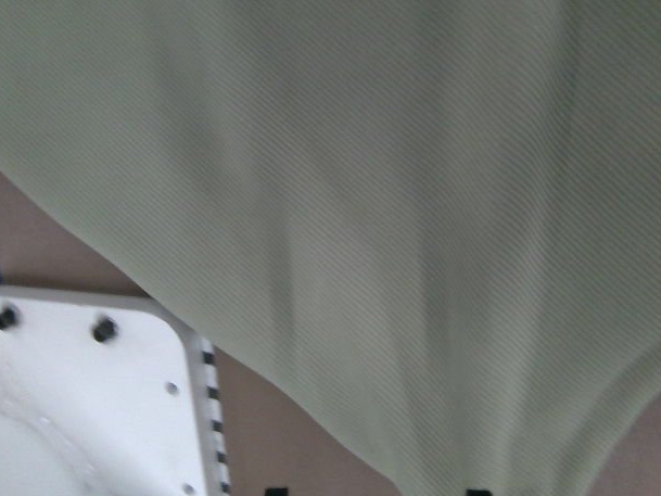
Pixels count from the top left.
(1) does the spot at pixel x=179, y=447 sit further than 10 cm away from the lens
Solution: yes
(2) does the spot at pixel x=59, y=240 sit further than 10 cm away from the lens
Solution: yes
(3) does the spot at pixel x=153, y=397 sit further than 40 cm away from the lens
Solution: no
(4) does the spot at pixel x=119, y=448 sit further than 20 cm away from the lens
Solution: yes
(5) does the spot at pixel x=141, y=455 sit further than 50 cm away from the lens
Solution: no
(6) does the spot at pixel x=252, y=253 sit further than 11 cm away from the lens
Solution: yes
